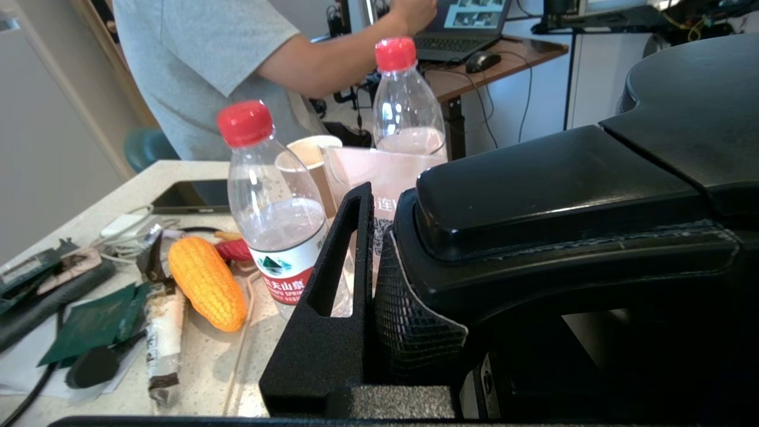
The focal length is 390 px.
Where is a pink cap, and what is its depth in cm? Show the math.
Location: (394, 51)
Edge pixels: (375, 56), (415, 52)
Size in pixels = sqrt((415 - 375)^2 + (56 - 52)^2) = 40 px
Physical size ≈ 3.2 cm
Depth = focal length * physical size / size in pixels = 390 * 3.2 / 40 = 31.2 cm
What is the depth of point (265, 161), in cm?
24.8
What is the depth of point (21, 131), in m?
1.385
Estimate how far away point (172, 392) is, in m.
0.313
